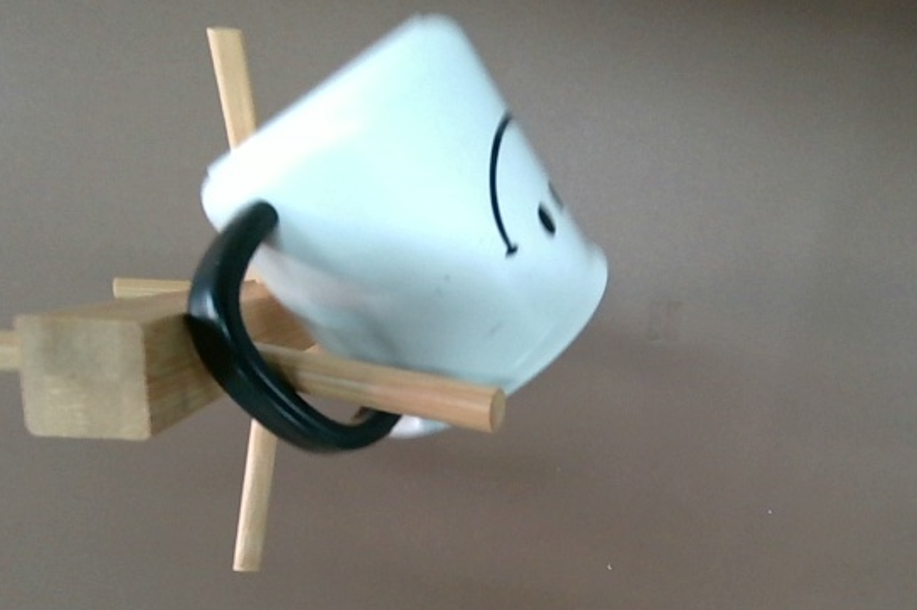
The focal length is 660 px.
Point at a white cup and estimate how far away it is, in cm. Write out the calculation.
Location: (427, 249)
Edges: (311, 92), (524, 382)
Size in pixels = √((524 − 311)² + (382 − 92)²) = 360 px
Physical size ≈ 8.4 cm
Depth = focal length × physical size / size in pixels = 660 × 8.4 / 360 = 15.4 cm
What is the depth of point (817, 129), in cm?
44.5
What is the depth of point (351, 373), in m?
0.152
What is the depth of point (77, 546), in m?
0.496
